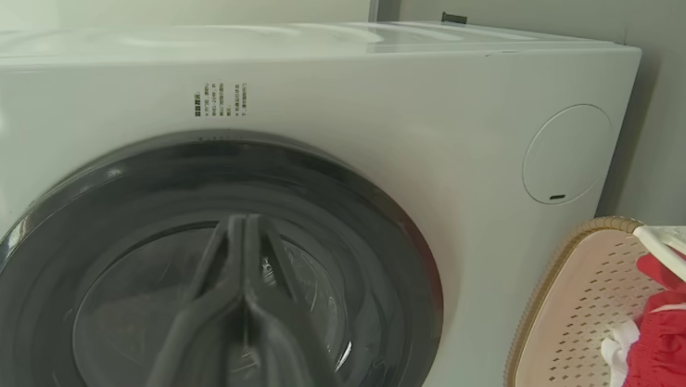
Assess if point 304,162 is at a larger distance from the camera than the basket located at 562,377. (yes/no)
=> no
